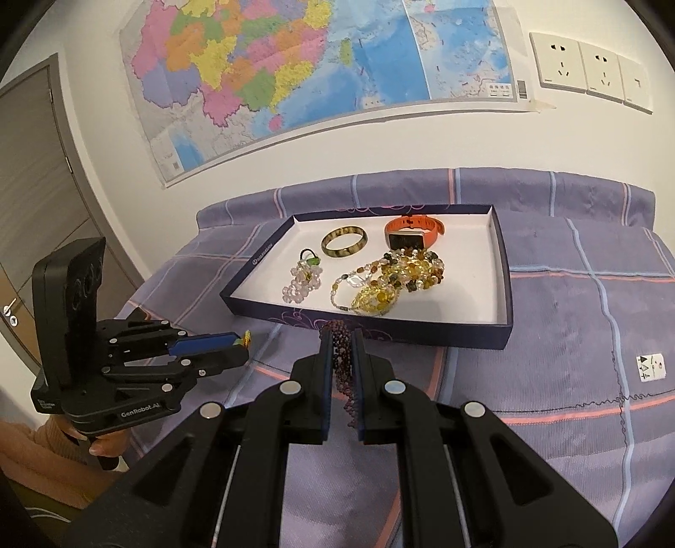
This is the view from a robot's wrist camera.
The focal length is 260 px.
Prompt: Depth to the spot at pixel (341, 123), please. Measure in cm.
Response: Close to 38.3cm.

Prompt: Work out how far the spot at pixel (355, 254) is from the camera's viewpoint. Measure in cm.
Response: 32.3cm.

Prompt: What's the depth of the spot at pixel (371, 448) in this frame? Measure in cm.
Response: 14.5cm from the camera.

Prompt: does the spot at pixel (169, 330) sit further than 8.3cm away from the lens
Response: yep

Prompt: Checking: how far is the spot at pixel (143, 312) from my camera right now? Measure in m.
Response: Its depth is about 0.357m.

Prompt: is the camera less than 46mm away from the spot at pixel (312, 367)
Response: nope

